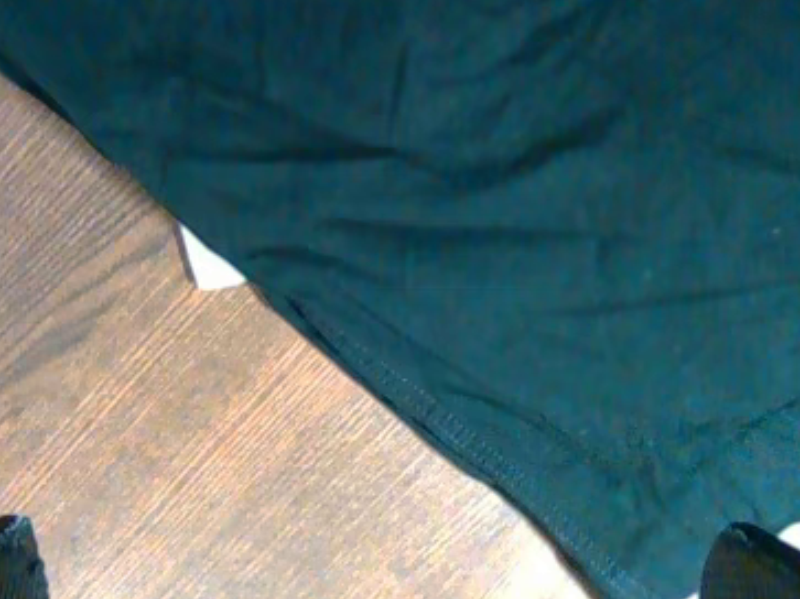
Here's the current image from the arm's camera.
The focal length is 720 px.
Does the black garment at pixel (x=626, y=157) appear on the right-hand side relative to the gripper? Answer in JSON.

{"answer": true}

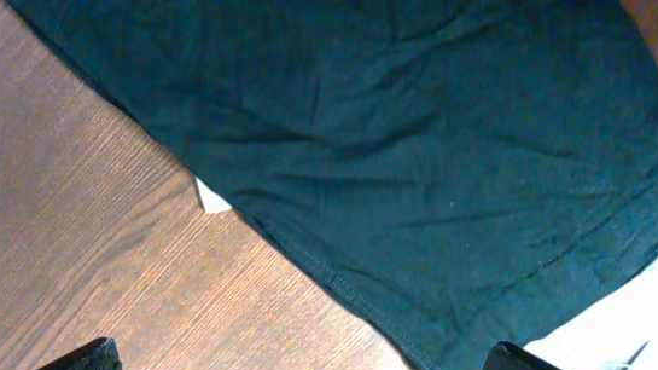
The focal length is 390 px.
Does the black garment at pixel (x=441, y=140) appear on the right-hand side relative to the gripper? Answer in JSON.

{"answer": true}

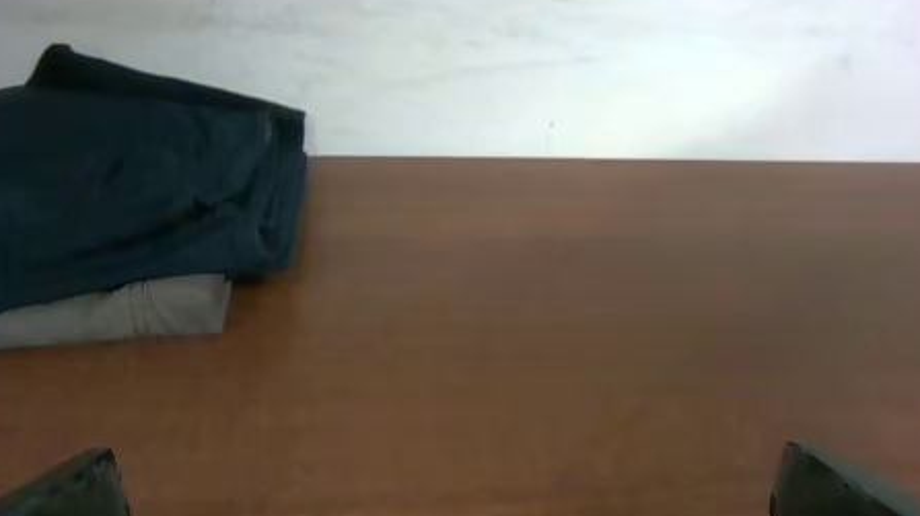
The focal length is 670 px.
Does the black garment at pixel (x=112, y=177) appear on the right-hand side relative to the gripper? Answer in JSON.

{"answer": false}

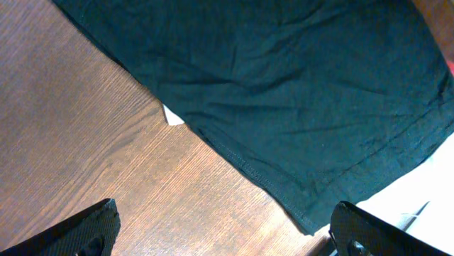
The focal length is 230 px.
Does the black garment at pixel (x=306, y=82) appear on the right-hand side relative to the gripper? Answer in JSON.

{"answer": true}

